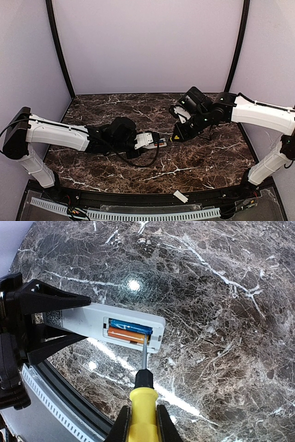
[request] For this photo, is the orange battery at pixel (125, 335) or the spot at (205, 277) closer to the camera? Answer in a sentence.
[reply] In the depth comparison of the orange battery at pixel (125, 335) and the spot at (205, 277), the closer one is the orange battery at pixel (125, 335).
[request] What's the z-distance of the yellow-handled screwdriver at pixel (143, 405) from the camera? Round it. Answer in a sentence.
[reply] Along the camera's viewing axis, the yellow-handled screwdriver at pixel (143, 405) is 8cm out.
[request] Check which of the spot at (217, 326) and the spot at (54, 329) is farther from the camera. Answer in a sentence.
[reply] Looking at the spot at (217, 326) and the spot at (54, 329), the one further back is the spot at (217, 326).
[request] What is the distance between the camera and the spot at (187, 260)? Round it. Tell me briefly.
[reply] The spot at (187, 260) lies at roughly 24cm from the camera.
